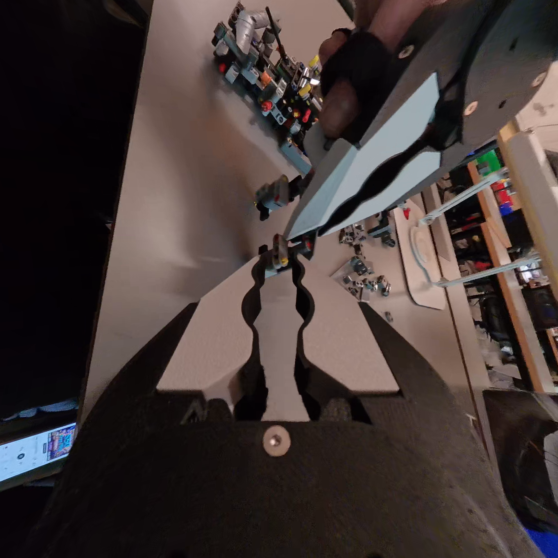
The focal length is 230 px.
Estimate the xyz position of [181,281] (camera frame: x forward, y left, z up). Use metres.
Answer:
(0.146, 0.061, -0.001)

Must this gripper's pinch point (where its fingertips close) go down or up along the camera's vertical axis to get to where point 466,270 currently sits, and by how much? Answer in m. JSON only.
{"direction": "up", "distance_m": 0.129}

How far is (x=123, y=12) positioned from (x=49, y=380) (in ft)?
4.390

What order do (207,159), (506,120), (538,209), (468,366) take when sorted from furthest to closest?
(468,366) > (538,209) > (207,159) > (506,120)

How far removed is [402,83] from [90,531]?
0.159 m

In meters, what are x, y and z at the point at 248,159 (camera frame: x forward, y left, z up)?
(0.212, 0.028, 0.108)

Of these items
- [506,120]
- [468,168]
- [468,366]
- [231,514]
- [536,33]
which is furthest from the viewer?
[468,168]

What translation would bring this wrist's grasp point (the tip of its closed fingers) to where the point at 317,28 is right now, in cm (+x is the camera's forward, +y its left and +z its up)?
(24.3, -6.4, 40.9)

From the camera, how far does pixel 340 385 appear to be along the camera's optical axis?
0.064 meters

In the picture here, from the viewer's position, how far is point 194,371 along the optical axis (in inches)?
2.65

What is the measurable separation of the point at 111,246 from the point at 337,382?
0.432ft

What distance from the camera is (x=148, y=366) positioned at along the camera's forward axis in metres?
0.069

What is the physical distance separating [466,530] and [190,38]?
1.035ft

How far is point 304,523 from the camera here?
0.129ft

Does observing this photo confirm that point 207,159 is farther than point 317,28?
No

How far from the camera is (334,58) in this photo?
0.391 ft

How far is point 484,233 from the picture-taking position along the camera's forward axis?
1.468 m

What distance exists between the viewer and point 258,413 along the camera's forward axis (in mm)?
157

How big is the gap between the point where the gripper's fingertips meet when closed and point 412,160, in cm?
9.4

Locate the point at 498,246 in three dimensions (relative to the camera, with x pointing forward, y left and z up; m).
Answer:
(1.560, -1.461, 0.218)

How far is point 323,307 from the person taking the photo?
92 millimetres

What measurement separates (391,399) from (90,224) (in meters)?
0.203

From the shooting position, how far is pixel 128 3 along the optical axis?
85.9 cm

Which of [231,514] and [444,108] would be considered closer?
[231,514]

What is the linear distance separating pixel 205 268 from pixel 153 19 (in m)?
0.200

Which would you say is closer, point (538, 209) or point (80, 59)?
point (80, 59)

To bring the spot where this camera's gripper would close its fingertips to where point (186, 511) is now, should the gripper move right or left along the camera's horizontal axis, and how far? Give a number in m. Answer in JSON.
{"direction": "left", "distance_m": 0.016}
